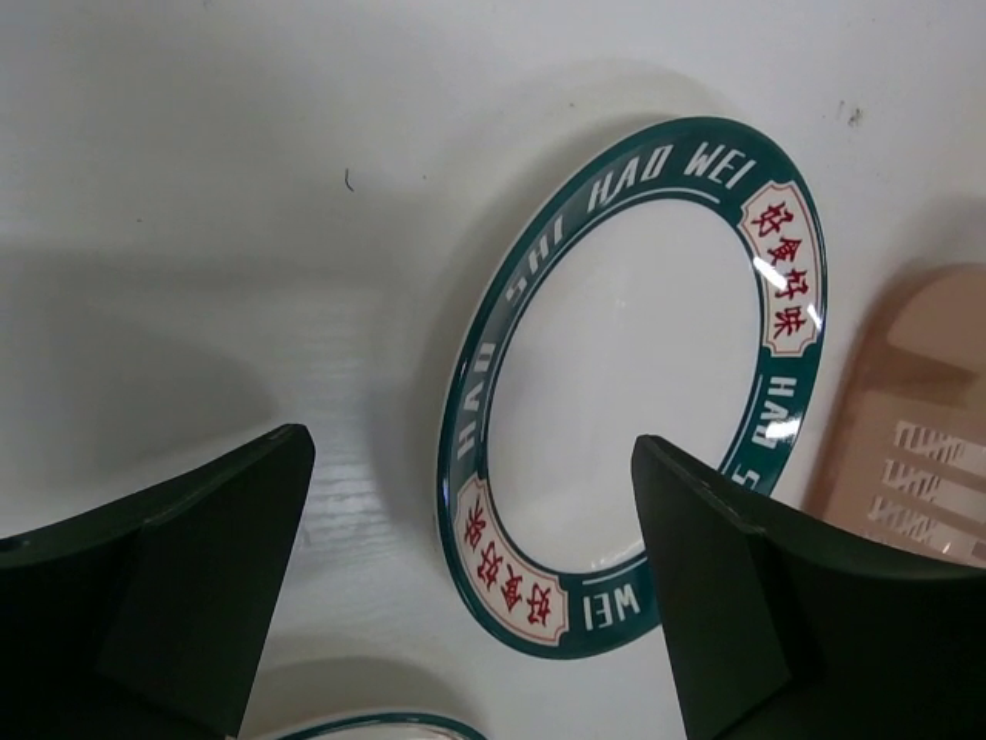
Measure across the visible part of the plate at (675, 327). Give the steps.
Real span ≈ 18.9 cm
Edges: (525, 651), (736, 123)
Span in pixels = √((736 − 525)² + (651 − 123)²) = 569 px
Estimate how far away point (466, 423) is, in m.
0.17
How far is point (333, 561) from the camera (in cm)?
17.7
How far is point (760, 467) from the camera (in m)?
0.28
